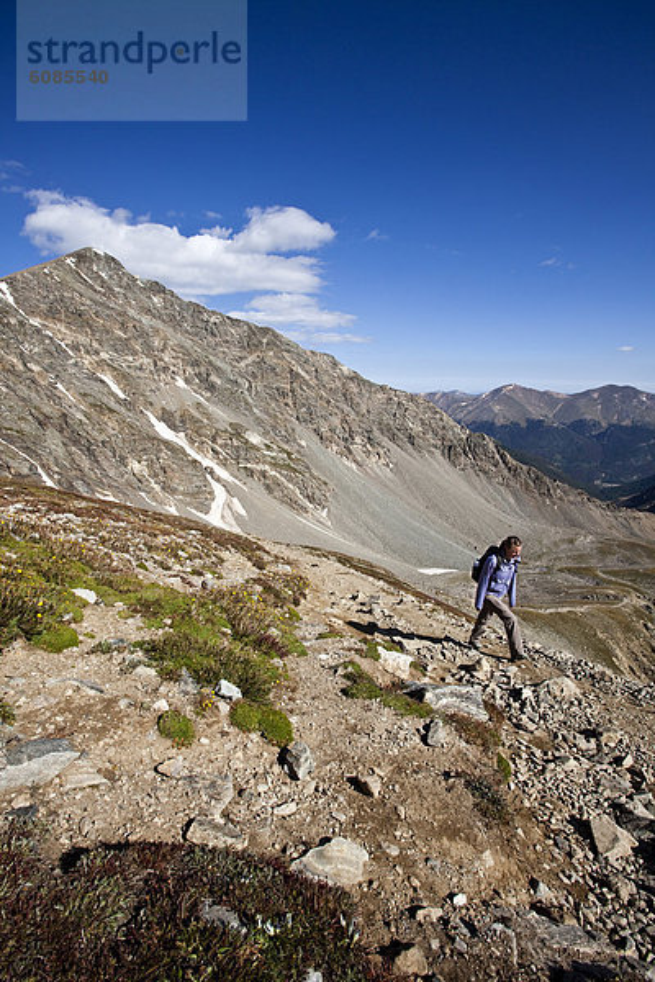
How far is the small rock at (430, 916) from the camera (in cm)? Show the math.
Edges: (413, 915), (443, 914)
Actual size ≈ 36.3 cm
Size in pixels = sqrt((443 - 413)^2 + (915 - 914)^2) = 30 px
Focal length ≈ 470 px
Depth = focal length * actual size / size in pixels = 470 * 36.3 / 30 = 568.7 cm
